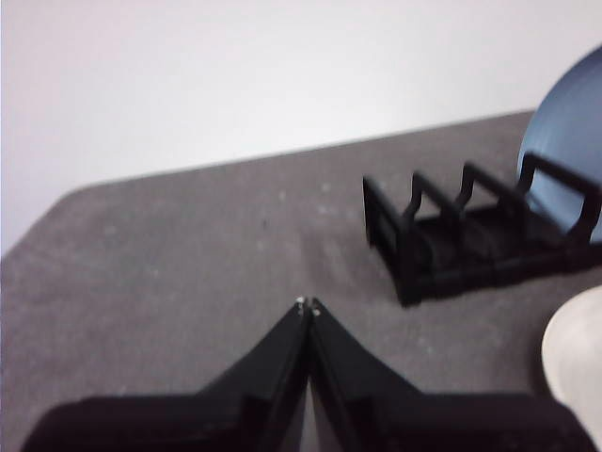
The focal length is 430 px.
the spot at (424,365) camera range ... 0.309 metres
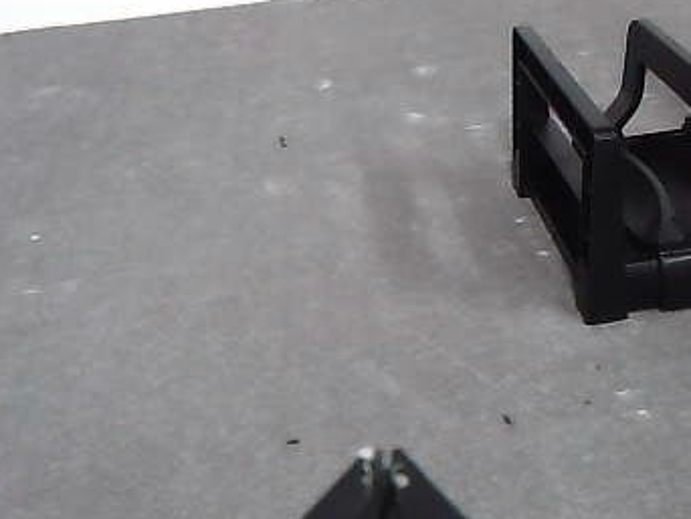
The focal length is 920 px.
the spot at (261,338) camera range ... 0.361 metres
